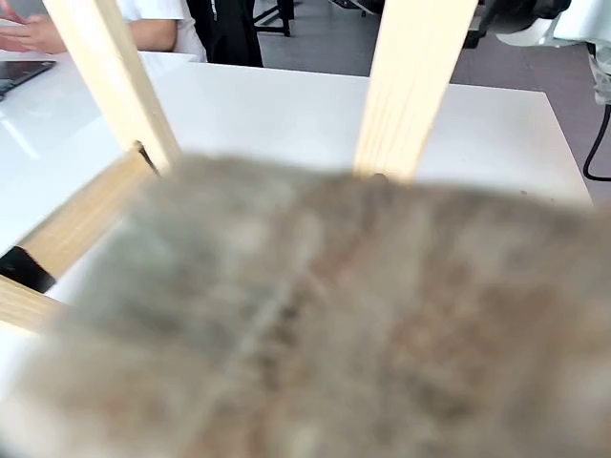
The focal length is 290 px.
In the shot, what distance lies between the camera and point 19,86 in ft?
2.180

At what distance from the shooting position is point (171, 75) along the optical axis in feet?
2.173

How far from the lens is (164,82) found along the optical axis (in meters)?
0.639

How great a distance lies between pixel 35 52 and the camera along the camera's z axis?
0.811 meters

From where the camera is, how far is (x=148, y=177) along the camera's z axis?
0.186 m

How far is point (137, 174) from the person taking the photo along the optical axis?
0.605 feet

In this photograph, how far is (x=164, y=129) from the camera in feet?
0.666

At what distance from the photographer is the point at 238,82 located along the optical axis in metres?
0.625

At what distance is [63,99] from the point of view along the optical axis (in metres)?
0.603
